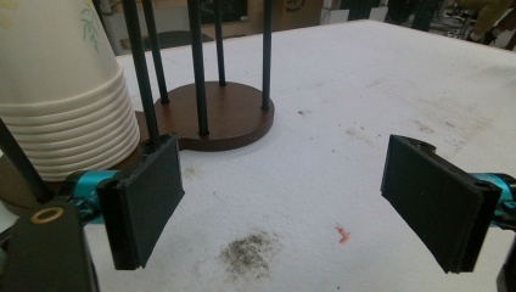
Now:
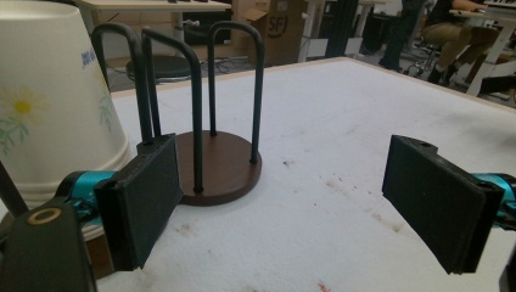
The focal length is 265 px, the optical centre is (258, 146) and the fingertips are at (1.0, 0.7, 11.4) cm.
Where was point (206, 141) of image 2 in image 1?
[212, 91]
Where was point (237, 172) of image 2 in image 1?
[247, 118]
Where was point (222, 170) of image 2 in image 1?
[230, 117]
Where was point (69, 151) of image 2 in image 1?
[50, 67]
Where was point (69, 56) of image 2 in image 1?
out of view
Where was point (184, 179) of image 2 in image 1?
[188, 125]
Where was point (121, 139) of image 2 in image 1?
[113, 66]
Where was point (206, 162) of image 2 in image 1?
[213, 109]
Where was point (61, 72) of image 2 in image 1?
out of view
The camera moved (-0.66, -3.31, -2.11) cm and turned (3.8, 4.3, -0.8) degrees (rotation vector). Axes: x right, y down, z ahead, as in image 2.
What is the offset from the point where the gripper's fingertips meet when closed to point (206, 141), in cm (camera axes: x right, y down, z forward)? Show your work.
In image 1: (212, 91)
Lens distortion: small
Corrected for the turn = (212, 91) rotated by (-3.8, -4.3, 0.8) degrees = (193, 108)
Disparity in y = 108 - 141 = -33 px
Pixels from centre = 108 - 146 = -38 px
Depth = (focal length · move down - pixels from centre · move ahead) / disparity = (265 · (-3.31) - (-38) · (-2.11)) / (-33) = (-877.15 - 80.18) / (-33) = -957.33 / (-33) = 29.0 cm
Right of the camera = (x - centre x) · depth / focal length = (206 - 258) · 29.0 / 265 = -5.7 cm
Down from the camera = (y - centre y) · depth / focal length = (141 - 146) · 29.0 / 265 = -0.5 cm
Offset = (right, down, depth) - fingertips = (-5.7, -0.5, 29.0) - (1.0, 0.7, 11.4) = (-6.7, -1.2, 17.6) cm
Is that point where the fingertips would close? no
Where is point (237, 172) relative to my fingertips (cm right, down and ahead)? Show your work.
In image 1: (247, 118)
Lens distortion: small
Corrected for the turn = (247, 118) rotated by (-3.8, -4.3, 0.8) degrees = (227, 135)
Disparity in y = 135 - 172 = -37 px
Pixels from centre = 135 - 146 = -11 px
Depth = (focal length · move down - pixels from centre · move ahead) / disparity = (265 · (-3.31) - (-11) · (-2.11)) / (-37) = (-877.15 - 23.21) / (-37) = -900.36 / (-37) = 24.3 cm
Right of the camera = (x - centre x) · depth / focal length = (237 - 258) · 24.3 / 265 = -1.9 cm
Down from the camera = (y - centre y) · depth / focal length = (172 - 146) · 24.3 / 265 = 2.4 cm
Offset = (right, down, depth) - fingertips = (-1.9, 2.4, 24.3) - (1.0, 0.7, 11.4) = (-2.9, 1.7, 12.9) cm
Is that point where the fingertips would close? no
